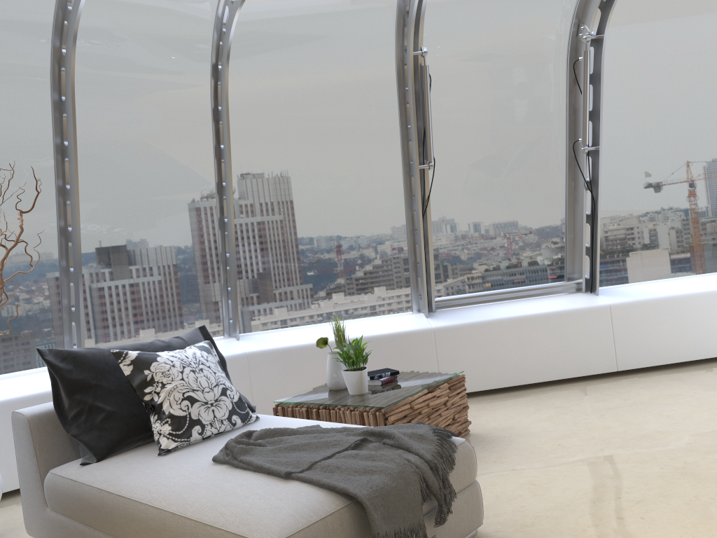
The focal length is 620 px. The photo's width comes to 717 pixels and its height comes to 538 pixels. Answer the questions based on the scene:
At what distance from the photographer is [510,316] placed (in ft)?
17.2

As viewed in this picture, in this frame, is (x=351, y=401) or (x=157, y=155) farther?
(x=157, y=155)

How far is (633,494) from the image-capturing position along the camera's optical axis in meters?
2.90

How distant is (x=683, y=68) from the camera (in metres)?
5.36

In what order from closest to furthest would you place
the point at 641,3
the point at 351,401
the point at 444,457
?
the point at 444,457, the point at 351,401, the point at 641,3

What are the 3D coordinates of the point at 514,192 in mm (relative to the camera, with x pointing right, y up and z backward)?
(1374, 676, -5478)

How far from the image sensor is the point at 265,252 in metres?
5.35

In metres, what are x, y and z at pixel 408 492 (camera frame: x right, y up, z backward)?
(0.18, -0.80, -2.23)

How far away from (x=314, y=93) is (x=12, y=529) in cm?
363

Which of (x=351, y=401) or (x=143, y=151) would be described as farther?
(x=143, y=151)

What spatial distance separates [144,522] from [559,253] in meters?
4.40

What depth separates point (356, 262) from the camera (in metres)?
5.48

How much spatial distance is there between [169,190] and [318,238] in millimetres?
1293

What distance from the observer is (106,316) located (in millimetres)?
4804

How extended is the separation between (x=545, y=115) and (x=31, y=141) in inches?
158

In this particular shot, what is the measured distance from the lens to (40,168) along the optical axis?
4.29 m

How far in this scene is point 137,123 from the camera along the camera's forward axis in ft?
15.2

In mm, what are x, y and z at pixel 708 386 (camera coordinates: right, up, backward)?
(2626, -880, -4661)

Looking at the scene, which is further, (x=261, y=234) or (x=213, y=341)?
(x=261, y=234)

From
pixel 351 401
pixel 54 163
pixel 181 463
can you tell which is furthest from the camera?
pixel 54 163

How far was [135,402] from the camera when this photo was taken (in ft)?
10.2

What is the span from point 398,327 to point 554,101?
2.34 m

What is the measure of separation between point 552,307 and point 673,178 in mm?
1678
